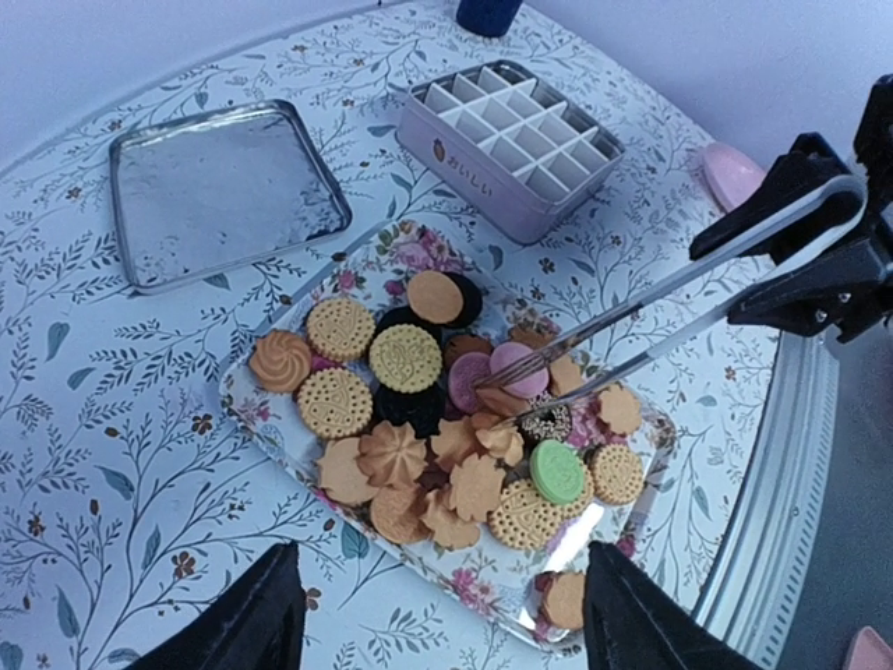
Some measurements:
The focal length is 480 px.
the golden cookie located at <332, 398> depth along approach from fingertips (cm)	18.2
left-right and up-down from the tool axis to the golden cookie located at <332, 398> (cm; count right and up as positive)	[-7.0, -7.8]
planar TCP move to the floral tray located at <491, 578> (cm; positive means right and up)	[+3.1, -17.5]
